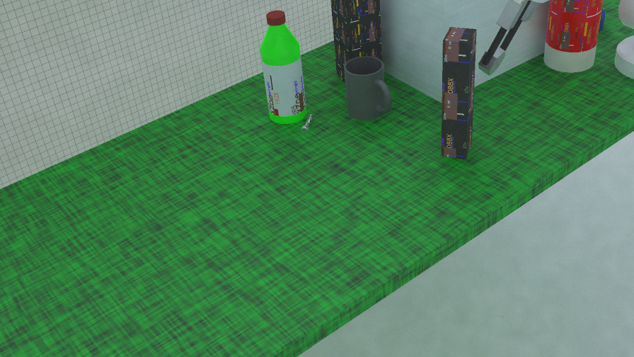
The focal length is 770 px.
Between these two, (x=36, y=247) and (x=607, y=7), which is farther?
(x=607, y=7)

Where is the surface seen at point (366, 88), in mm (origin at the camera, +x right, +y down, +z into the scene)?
(81, -147, 1266)

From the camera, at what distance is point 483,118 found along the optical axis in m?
1.277

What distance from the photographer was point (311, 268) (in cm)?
102.5

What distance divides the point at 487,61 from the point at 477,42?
0.187m

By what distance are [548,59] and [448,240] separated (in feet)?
1.676

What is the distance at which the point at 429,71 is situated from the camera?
51.87 inches

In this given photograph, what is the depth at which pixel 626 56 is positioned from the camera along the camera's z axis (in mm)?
1330

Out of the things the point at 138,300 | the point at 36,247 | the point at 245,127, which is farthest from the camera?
the point at 245,127

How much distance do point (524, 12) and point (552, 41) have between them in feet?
0.843

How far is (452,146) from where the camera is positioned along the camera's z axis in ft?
3.880

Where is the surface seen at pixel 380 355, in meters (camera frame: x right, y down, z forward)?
(0.139, 0.389, 1.687)

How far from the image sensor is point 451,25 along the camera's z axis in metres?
1.250

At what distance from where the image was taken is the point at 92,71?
155.6 cm

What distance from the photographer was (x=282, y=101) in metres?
1.289

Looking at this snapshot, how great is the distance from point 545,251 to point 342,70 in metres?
0.817

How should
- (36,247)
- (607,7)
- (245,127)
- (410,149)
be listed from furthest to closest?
(607,7), (245,127), (410,149), (36,247)

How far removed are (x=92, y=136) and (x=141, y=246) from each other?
604 millimetres

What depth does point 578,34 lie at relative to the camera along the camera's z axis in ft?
4.349

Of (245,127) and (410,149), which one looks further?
(245,127)

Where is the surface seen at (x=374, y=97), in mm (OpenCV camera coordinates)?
(96, -135, 1280)

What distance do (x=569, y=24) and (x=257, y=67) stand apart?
2.500ft
